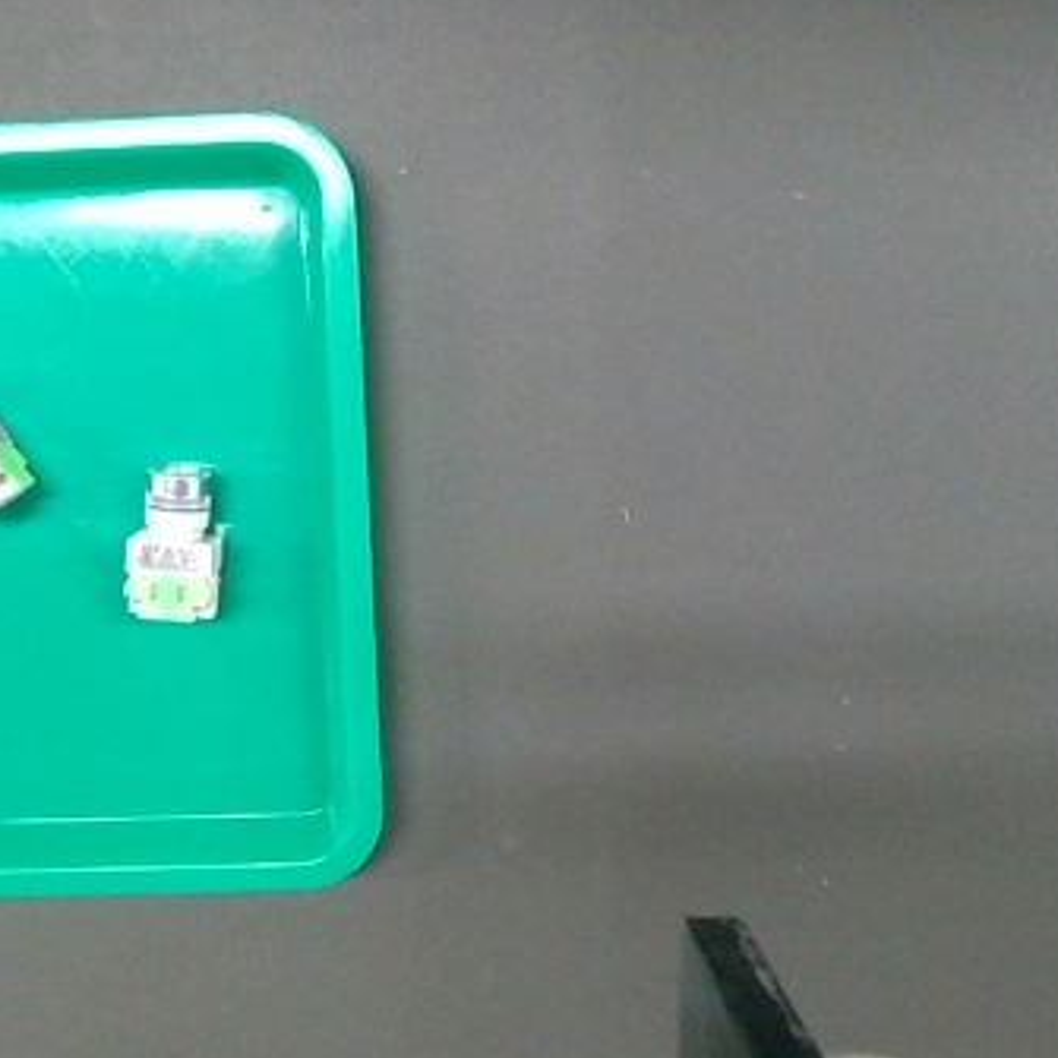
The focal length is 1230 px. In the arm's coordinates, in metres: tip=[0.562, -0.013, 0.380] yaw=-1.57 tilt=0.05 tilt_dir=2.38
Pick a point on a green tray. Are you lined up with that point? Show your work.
Green tray: pixel (134, 292)
Where the gripper would land: (417, 571)
Offset right in the picture ~ -0.120 m
Offset up in the picture ~ 0.125 m
Picture right, in the arm's axes = (cos(yaw), sin(yaw)) = (cos(-1.57), sin(-1.57)) = (0.001, -1.000)
Picture up, in the arm's axes = (-sin(yaw), cos(yaw)) = (1.000, 0.001)
Move = offset right * picture right + offset up * picture up = -0.120 * (0.001, -1.000) + 0.125 * (1.000, 0.001) = (0.125, 0.120) m
Target = tip + move = (0.562, -0.013) + (0.125, 0.120) = (0.687, 0.107) m
Length of the move = sqrt(0.125**2 + 0.120**2) = 0.173 m
Lined up (within 0.02 m)? 0.173 >= 0.02, so no
